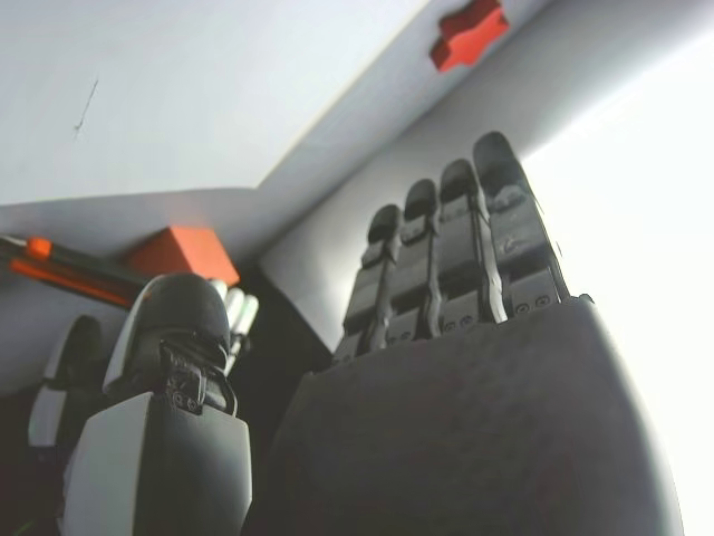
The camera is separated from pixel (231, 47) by 17.1 centimetres.
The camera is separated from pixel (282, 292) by 57.9 centimetres.
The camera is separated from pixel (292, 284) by 56.3 centimetres.
